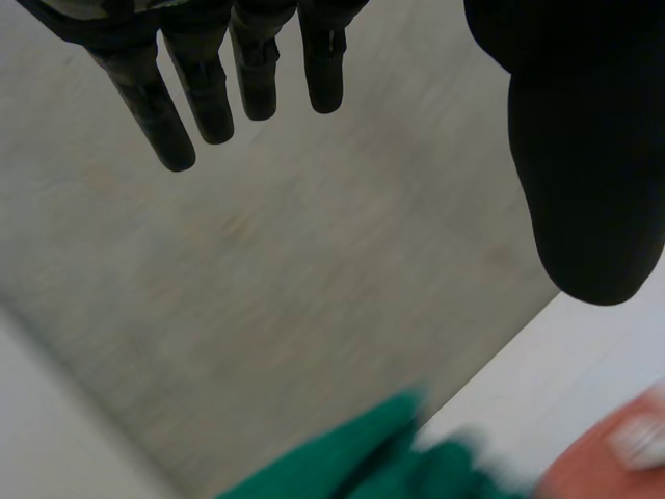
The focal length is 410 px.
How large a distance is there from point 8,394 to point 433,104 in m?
0.722

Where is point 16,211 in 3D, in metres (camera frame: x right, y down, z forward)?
(-0.444, -0.058, 0.565)

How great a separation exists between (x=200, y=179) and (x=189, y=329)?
0.217m

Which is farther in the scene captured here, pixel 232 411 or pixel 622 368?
pixel 232 411

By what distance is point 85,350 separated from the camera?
57.3 centimetres

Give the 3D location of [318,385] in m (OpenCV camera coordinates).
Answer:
(-0.022, 0.195, 0.602)

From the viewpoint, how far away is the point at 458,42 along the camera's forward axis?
63.0 centimetres

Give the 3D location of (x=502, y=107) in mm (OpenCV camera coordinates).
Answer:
(264, -228, 635)

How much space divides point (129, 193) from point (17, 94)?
205 millimetres

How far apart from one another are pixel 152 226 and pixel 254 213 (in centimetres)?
14.6

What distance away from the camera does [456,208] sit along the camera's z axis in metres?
0.626

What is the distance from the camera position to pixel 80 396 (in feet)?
1.871

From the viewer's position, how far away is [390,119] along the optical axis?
61.8 cm

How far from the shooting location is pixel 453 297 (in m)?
0.623

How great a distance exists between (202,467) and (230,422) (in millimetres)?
75

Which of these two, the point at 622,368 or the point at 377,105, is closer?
the point at 622,368

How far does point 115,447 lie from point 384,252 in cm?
46.8

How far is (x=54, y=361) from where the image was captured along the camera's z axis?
569mm

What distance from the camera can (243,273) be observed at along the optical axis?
0.594m

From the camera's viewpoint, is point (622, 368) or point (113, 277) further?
point (113, 277)

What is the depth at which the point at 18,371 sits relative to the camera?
21.63 inches
